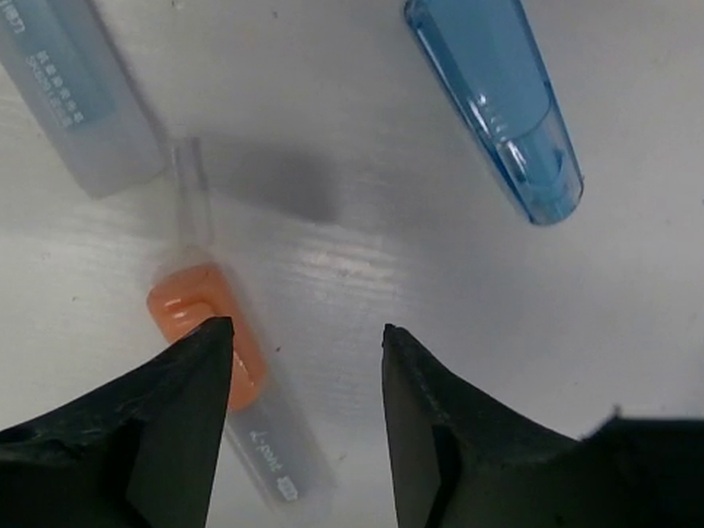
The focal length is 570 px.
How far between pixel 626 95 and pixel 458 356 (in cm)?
10.3

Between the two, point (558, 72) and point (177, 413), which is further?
point (558, 72)

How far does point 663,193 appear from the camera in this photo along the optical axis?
0.200 m

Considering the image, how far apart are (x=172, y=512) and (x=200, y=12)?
0.378ft

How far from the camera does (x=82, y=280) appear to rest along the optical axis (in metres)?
0.166

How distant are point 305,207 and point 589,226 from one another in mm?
99

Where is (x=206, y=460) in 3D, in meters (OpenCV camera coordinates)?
(-0.031, 0.042, 0.120)

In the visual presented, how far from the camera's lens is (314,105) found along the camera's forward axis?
0.159 metres

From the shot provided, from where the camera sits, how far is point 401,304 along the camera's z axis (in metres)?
0.196

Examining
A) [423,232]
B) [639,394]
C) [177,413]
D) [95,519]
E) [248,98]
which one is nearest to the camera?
[95,519]

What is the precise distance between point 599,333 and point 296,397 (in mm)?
119

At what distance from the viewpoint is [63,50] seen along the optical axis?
0.130m

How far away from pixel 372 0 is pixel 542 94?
0.053 meters

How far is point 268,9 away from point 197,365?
0.092 metres

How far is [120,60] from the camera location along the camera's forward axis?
0.142 m

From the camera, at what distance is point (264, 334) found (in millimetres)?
190

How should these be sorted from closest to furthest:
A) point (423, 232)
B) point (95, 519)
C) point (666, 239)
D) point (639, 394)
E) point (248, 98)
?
point (95, 519) → point (248, 98) → point (423, 232) → point (666, 239) → point (639, 394)

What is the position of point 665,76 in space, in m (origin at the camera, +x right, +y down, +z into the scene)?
(0.096, -0.058, 0.180)

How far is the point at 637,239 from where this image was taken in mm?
207

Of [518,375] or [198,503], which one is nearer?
[198,503]

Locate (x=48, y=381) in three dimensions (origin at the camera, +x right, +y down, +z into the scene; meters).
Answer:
(-0.098, 0.038, 0.179)

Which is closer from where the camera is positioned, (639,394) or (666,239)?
(666,239)

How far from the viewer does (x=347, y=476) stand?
23.0cm
